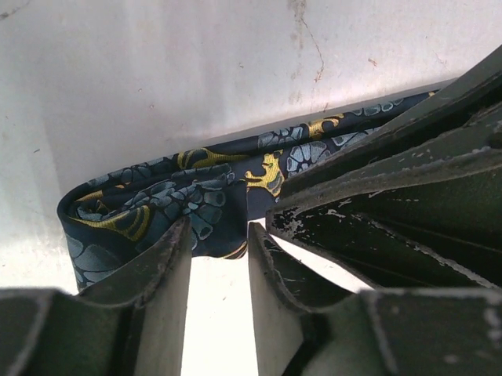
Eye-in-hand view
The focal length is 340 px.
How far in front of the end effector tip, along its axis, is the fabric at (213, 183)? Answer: 12 mm
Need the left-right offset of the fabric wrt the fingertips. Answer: left by 2 mm
